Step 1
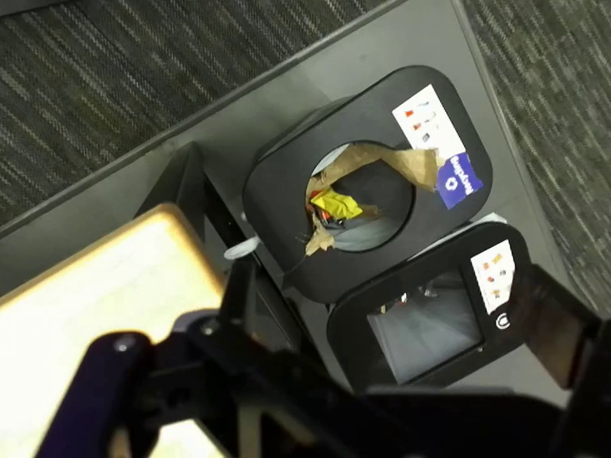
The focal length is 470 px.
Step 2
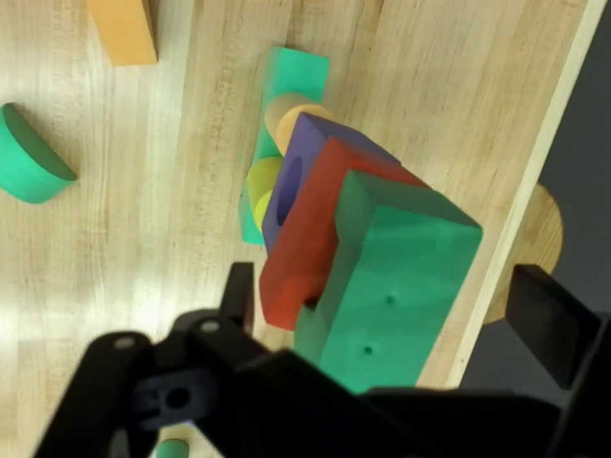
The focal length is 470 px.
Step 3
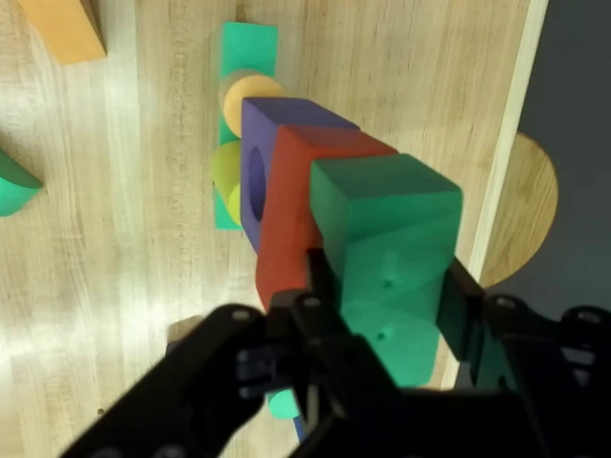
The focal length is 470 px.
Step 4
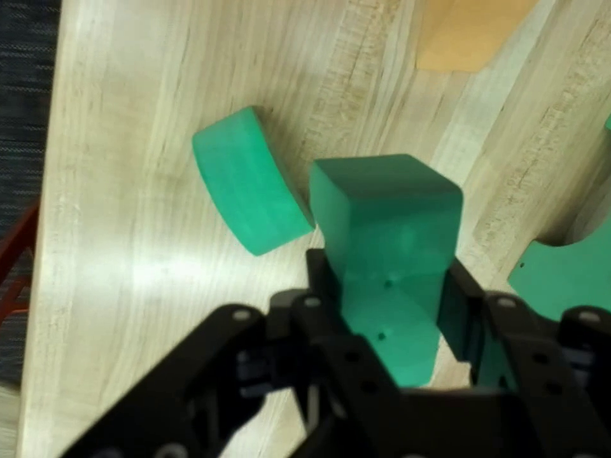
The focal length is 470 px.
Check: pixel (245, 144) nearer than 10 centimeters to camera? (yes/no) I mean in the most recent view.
no
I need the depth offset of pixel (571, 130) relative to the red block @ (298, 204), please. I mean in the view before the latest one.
158.7 centimeters, approximately.
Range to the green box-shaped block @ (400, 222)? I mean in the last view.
13.7 centimeters or so.
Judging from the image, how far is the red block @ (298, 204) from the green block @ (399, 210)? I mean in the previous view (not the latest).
Estimated: 4.7 centimeters.
